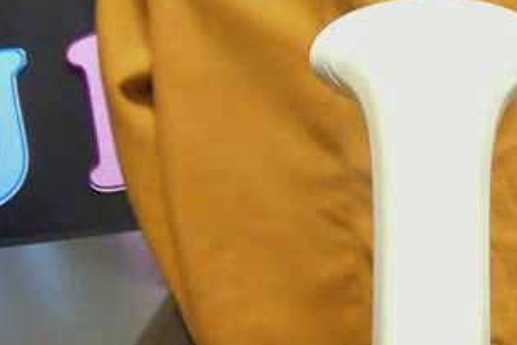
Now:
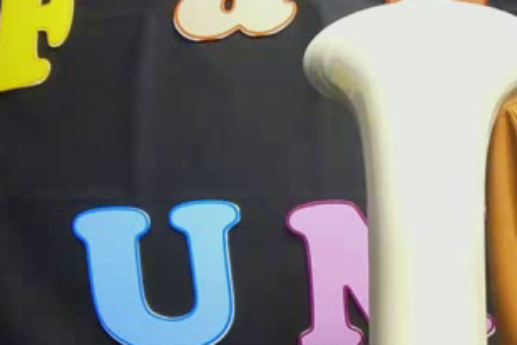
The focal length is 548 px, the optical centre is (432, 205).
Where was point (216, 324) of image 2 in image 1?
[14, 172]
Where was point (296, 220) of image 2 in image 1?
[74, 53]
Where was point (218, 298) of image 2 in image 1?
[13, 146]
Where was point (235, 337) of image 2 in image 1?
[31, 183]
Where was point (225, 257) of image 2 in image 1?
[15, 102]
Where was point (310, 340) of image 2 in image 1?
[97, 176]
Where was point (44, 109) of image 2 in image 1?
out of view
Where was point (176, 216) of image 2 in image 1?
out of view
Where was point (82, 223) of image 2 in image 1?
out of view
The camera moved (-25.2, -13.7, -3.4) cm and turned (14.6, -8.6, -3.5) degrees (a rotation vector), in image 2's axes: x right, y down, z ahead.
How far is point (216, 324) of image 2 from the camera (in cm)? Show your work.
Match in image 1: (14, 172)
Lens distortion: too large to triangulate
Depth ≈ 91.9 cm
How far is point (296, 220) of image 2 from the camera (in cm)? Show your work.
Match in image 1: (74, 53)
Lens distortion: too large to triangulate
Depth ≈ 95.2 cm
